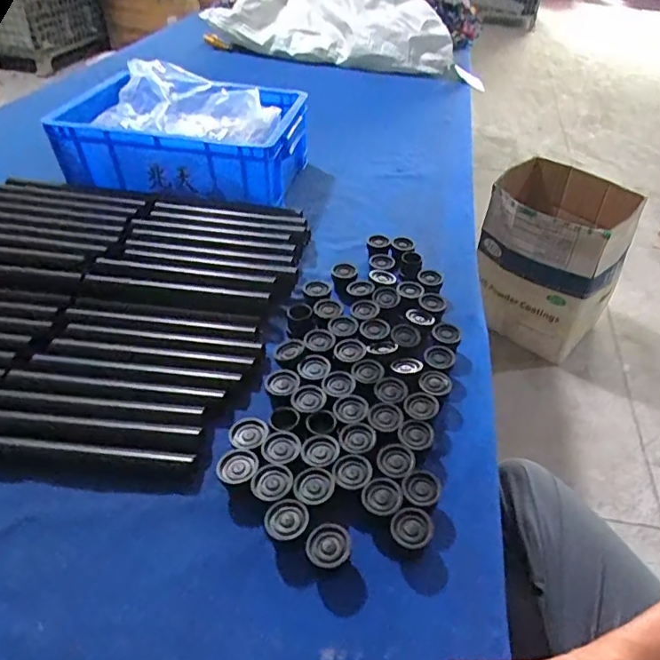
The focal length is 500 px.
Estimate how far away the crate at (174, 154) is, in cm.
82.5
